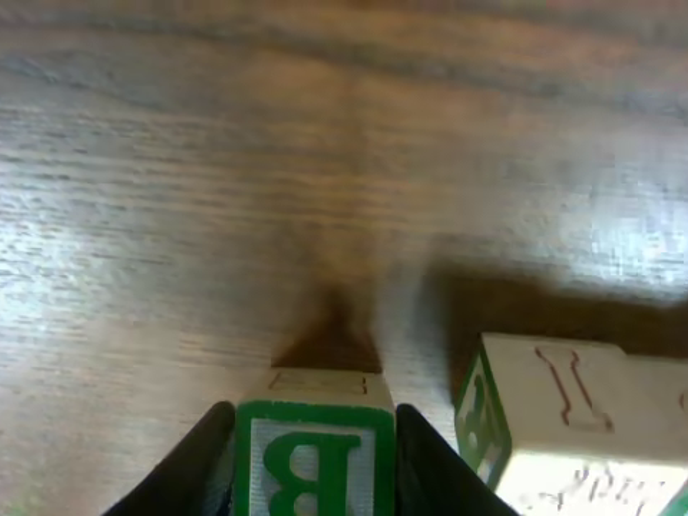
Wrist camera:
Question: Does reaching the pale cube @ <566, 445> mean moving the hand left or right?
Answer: right

